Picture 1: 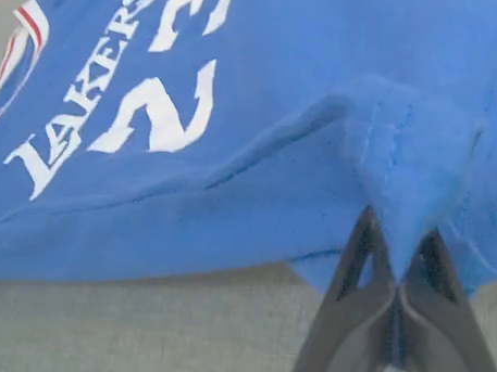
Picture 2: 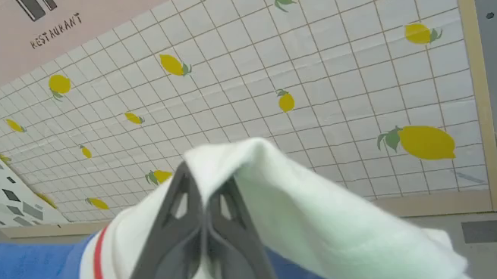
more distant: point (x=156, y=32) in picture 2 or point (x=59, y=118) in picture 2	point (x=59, y=118) in picture 2
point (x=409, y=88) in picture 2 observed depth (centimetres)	65
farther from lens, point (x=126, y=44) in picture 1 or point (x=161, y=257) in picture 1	point (x=126, y=44) in picture 1
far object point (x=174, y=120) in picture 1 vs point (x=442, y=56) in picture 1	point (x=174, y=120) in picture 1
